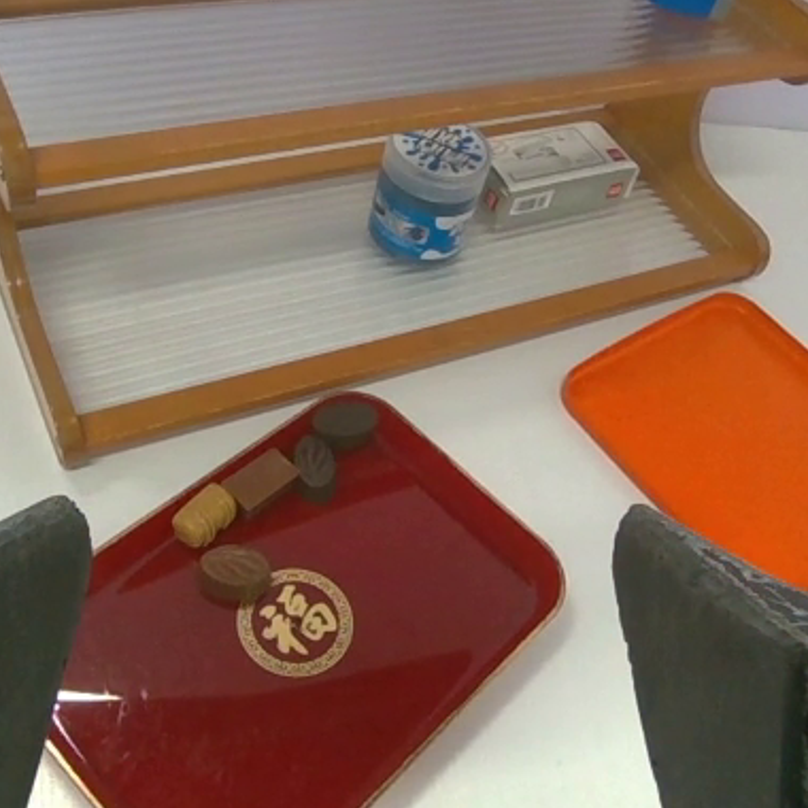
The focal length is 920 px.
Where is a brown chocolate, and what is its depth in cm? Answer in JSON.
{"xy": [232, 568], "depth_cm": 44.2}
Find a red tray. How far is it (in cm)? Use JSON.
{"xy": [232, 749], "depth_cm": 40.0}
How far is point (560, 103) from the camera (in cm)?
48.5
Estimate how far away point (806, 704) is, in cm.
8.2
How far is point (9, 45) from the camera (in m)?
0.429
